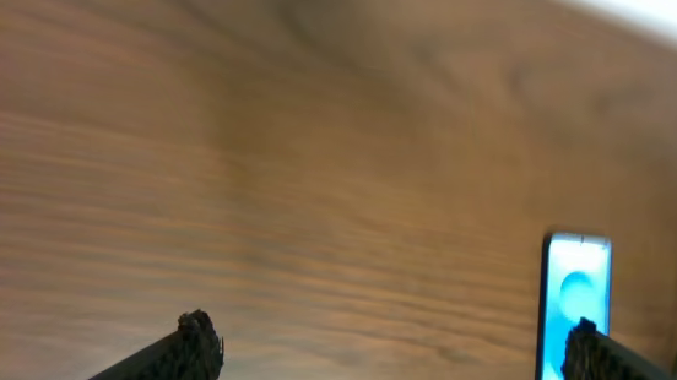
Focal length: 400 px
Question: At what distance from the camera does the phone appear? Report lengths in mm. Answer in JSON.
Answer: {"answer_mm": 361}

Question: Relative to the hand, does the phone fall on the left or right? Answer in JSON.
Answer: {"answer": "right"}

